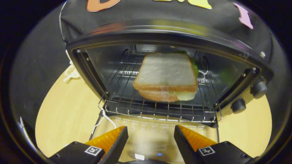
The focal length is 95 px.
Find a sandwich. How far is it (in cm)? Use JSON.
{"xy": [166, 75], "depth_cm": 14.3}
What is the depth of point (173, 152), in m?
0.149
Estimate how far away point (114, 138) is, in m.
0.102
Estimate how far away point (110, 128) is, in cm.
18.4
